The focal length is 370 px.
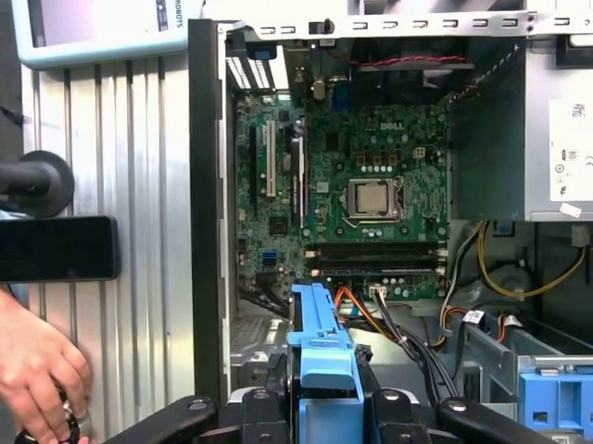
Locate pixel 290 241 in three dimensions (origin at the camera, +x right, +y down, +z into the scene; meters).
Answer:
(-0.007, 0.018, 0.428)

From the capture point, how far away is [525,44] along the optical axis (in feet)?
0.91

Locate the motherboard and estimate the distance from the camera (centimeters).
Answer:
[366,198], 42.0 centimeters

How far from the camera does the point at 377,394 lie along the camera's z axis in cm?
11.2

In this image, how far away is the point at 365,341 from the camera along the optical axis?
0.45 meters

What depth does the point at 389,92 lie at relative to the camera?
33.2 cm

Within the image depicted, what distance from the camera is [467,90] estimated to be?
383mm

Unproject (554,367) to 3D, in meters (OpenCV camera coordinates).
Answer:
(0.200, 0.110, 0.281)

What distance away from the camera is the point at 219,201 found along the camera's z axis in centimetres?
27.7

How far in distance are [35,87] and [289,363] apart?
50.2 cm

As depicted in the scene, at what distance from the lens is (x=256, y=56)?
0.990 feet

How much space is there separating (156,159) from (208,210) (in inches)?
8.49

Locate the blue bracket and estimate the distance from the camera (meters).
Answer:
(320, 347), 0.138 meters

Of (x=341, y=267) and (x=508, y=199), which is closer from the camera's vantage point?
(x=508, y=199)

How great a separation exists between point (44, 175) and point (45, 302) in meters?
0.16

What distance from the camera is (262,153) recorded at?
42.6 centimetres

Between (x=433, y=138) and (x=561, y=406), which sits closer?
(x=561, y=406)

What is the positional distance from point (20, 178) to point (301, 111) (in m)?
0.33
